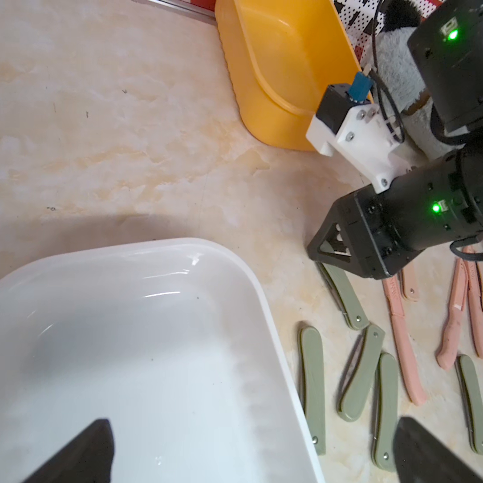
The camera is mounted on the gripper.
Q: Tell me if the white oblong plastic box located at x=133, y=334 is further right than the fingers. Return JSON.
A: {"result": false}
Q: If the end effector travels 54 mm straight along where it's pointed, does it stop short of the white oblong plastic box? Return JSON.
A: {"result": true}
